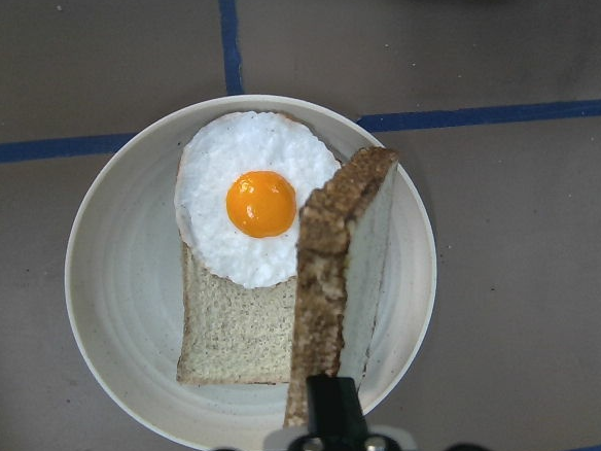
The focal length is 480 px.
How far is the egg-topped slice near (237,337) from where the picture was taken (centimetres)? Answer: 26.7 cm or so.
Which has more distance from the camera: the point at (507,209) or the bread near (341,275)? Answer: Farther: the point at (507,209)
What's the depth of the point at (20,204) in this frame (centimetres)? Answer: I'd estimate 25.9 cm.
